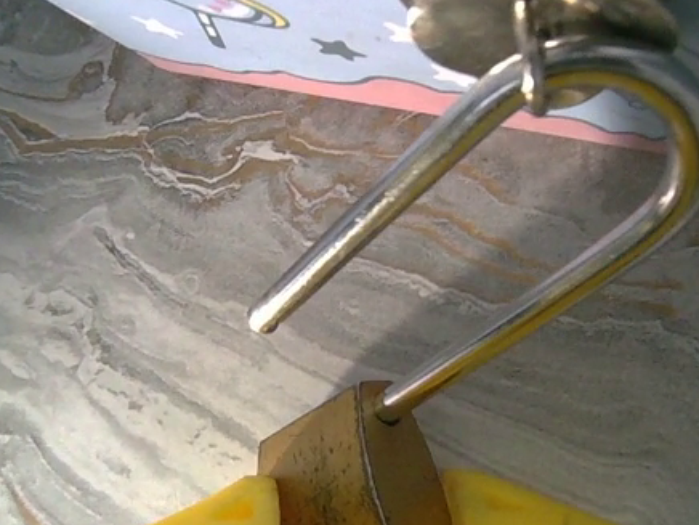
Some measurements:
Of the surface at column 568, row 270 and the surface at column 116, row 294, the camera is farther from the surface at column 116, row 294.
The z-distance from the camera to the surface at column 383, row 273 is 102 mm.
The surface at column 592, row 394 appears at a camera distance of 88 mm.
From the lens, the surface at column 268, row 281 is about 109 mm away.
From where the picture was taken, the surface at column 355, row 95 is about 104 mm away.
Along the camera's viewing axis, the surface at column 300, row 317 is 107 mm out.
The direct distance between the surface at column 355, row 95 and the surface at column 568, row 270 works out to 49 mm.
